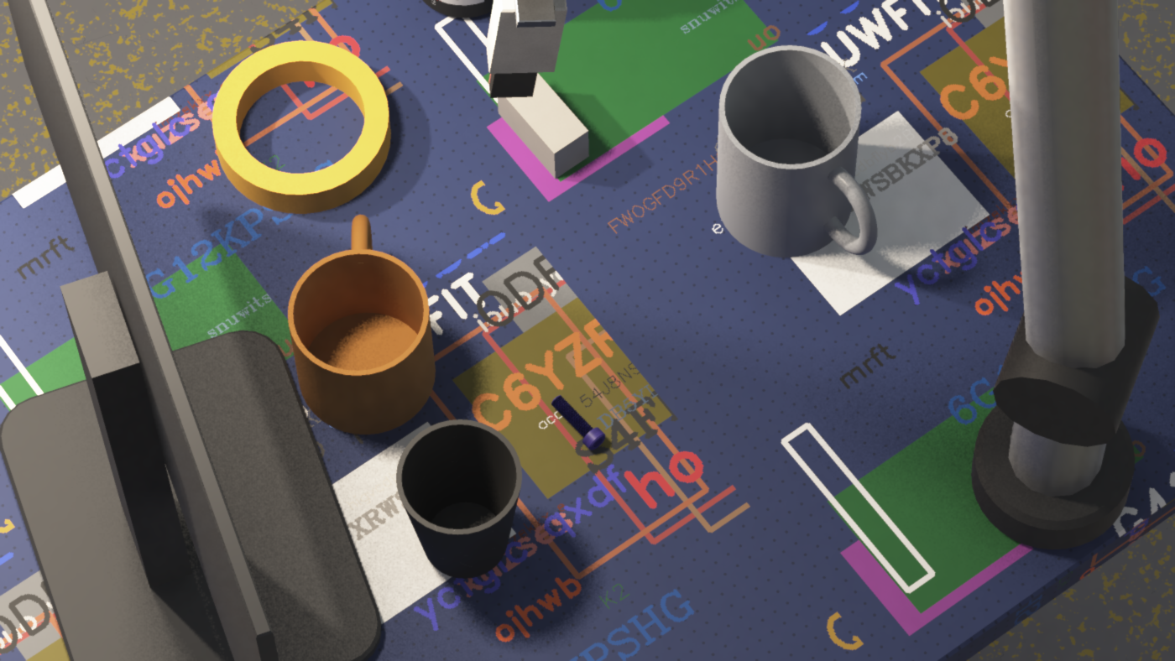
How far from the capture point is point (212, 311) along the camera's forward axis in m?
2.388

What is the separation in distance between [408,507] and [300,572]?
0.099 m

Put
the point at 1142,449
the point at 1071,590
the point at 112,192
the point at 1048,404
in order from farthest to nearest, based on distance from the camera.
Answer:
the point at 1071,590 > the point at 1142,449 > the point at 1048,404 > the point at 112,192

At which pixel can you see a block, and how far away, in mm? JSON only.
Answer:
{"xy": [547, 127], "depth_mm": 2404}

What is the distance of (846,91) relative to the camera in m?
2.340

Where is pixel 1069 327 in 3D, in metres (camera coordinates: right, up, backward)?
(0.247, 0.002, -2.109)

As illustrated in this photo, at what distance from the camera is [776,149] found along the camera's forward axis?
2426 millimetres

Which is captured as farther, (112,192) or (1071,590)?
(1071,590)

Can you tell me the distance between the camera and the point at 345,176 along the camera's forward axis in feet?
7.870

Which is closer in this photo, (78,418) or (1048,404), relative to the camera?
(1048,404)

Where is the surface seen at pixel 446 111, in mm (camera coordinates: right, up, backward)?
(-84, 130, -2445)

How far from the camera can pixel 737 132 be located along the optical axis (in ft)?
7.860

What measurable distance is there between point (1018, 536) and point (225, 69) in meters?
0.554

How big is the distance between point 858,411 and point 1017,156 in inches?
15.17

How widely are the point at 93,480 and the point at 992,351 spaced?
20.42 inches

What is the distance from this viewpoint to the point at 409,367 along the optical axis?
2.300 metres

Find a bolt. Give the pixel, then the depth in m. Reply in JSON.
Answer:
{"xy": [579, 424], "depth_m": 2.342}

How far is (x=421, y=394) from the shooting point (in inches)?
92.31

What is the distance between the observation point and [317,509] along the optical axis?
7.612ft
